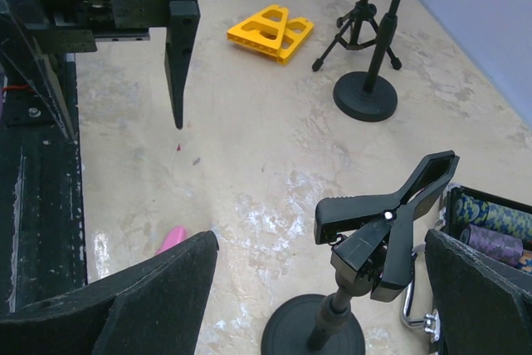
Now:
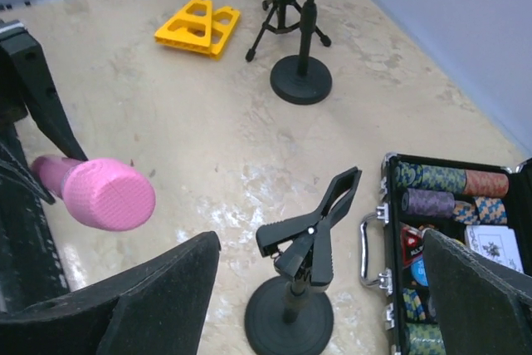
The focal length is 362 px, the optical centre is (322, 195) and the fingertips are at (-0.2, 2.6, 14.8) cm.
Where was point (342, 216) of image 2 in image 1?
[426, 209]
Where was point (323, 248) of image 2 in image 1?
[402, 238]
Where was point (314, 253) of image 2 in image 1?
[389, 243]
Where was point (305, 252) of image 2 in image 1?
[376, 241]
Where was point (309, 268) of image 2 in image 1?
[379, 264]
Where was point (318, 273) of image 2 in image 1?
[390, 271]
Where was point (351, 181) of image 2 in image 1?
[445, 167]
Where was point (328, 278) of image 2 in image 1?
[402, 278]
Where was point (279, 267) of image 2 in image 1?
[339, 255]
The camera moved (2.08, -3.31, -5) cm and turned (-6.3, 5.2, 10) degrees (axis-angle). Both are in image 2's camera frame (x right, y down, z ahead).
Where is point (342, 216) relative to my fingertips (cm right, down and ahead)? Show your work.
In image 1: (426, 209)
Lens distortion: small
With the camera's turn undone = (426, 209) rotated by (6.3, -5.2, -10) degrees = (389, 154)
Parallax in y = 154 - 216 = -62 px
Pixels from centre = 154 - 195 = -41 px
Depth = (focal length · move down - pixels from centre · move ahead) / parallax = (362 · (-3.31) - (-41) · (-5)) / (-62) = (-1198.22 - 205) / (-62) = -1403.22 / (-62) = 22.6 cm
Right of the camera = (x - centre x) · depth / focal length = (342 - 322) · 22.6 / 362 = 1.2 cm
Down from the camera = (y - centre y) · depth / focal length = (216 - 195) · 22.6 / 362 = 1.3 cm
From the fingertips = (right, down, depth) - fingertips = (1.2, 1.3, 22.6) - (-0.2, 2.6, 14.8) = (1.4, -1.3, 7.8) cm
Is that point where the fingertips would close? no
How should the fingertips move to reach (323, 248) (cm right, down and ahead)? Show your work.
In image 1: (402, 238)
Lens distortion: small
With the camera's turn undone = (402, 238) rotated by (6.3, -5.2, -10) degrees = (371, 186)
Parallax in y = 186 - 248 = -62 px
Pixels from centre = 186 - 195 = -9 px
Depth = (focal length · move down - pixels from centre · move ahead) / parallax = (362 · (-3.31) - (-9) · (-5)) / (-62) = (-1198.22 - 45) / (-62) = -1243.22 / (-62) = 20.1 cm
Right of the camera = (x - centre x) · depth / focal length = (323 - 322) · 20.1 / 362 = 0.1 cm
Down from the camera = (y - centre y) · depth / focal length = (248 - 195) · 20.1 / 362 = 2.9 cm
From the fingertips = (right, down, depth) - fingertips = (0.1, 2.9, 20.1) - (-0.2, 2.6, 14.8) = (0.3, 0.3, 5.3) cm
Is that point where the fingertips would close? no
